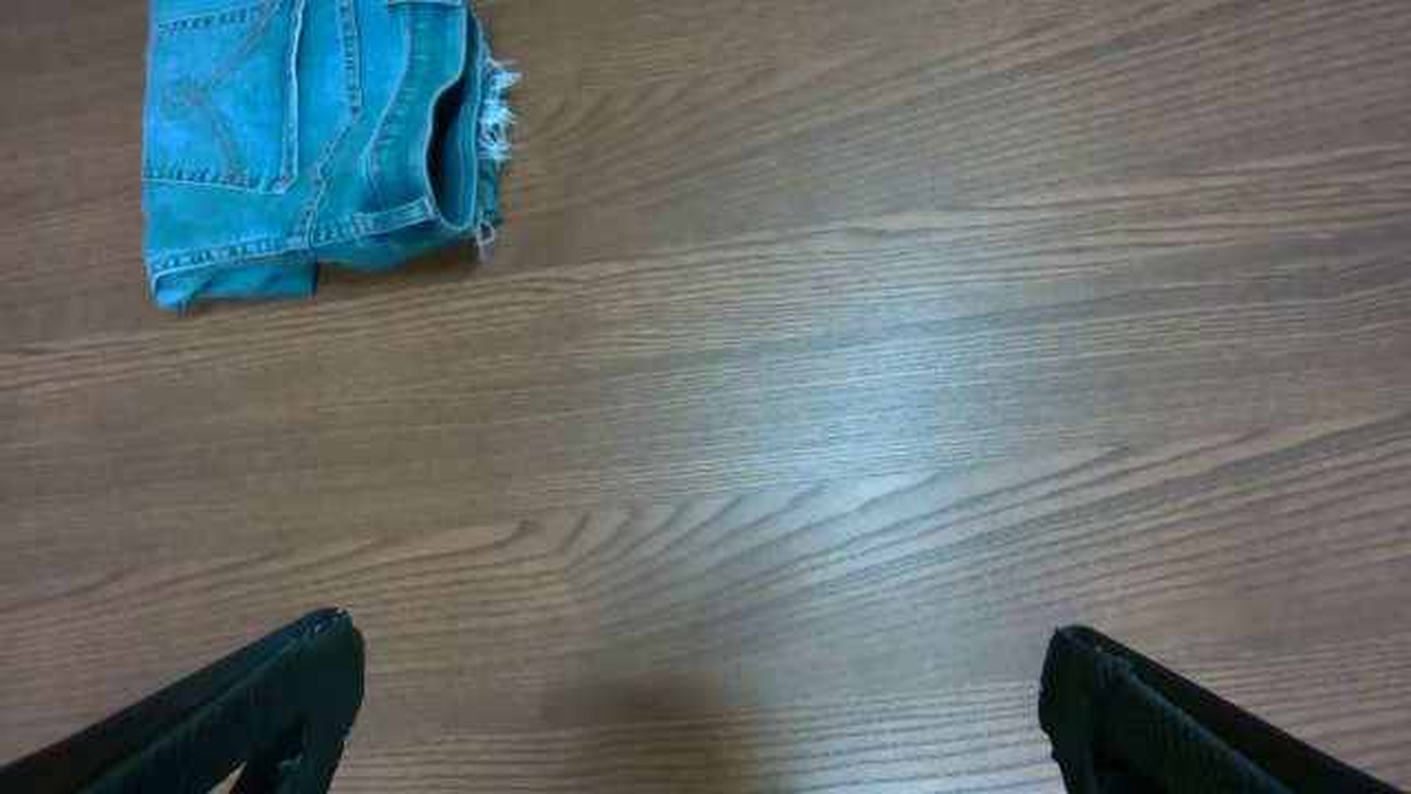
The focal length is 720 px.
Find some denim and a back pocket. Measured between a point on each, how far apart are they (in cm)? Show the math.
Denim: at (325, 113), depth ≈ 44.4 cm
Back pocket: at (223, 78), depth ≈ 45.6 cm
Difference in the image plane ≈ 7.8 cm
Depth difference = 45.6 − 44.4 = 1.2 cm
Distance = √(difference in the image plane² + depth difference²) = √(7.8² + 1.2²) = 7.9 cm
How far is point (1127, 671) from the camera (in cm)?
7.8
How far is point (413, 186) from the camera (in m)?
0.397
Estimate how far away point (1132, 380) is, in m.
0.420
